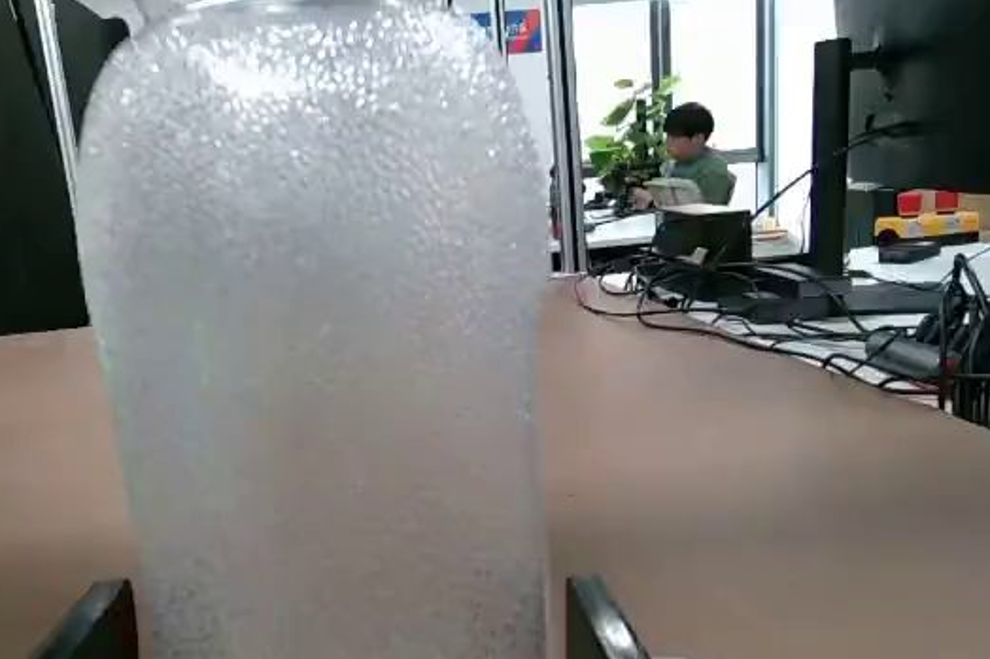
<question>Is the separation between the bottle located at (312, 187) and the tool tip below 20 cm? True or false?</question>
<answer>True.</answer>
